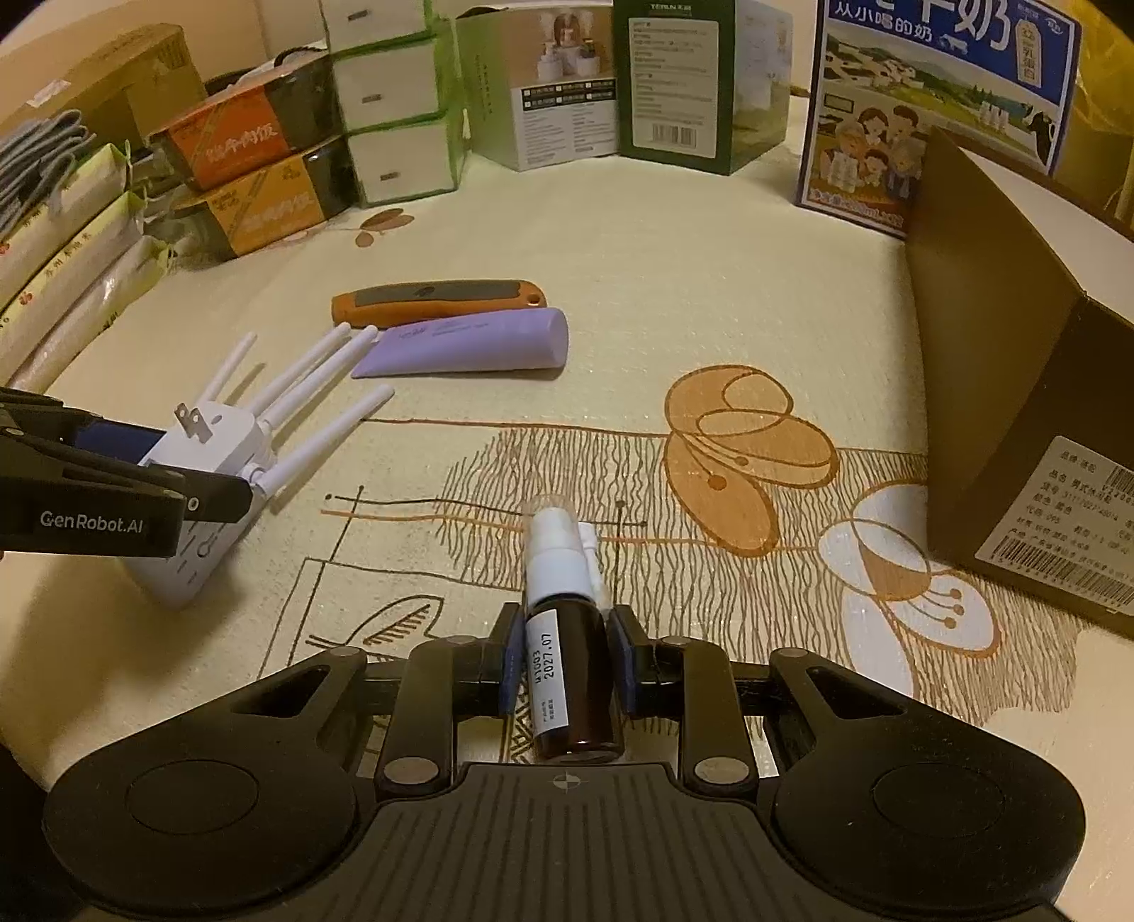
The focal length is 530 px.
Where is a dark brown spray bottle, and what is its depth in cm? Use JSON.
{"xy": [576, 721], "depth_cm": 10.3}
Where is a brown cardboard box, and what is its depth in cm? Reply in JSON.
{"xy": [1013, 446], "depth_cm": 12.1}
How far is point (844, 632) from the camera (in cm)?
15.6
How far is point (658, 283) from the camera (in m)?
0.304
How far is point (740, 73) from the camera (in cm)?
37.3
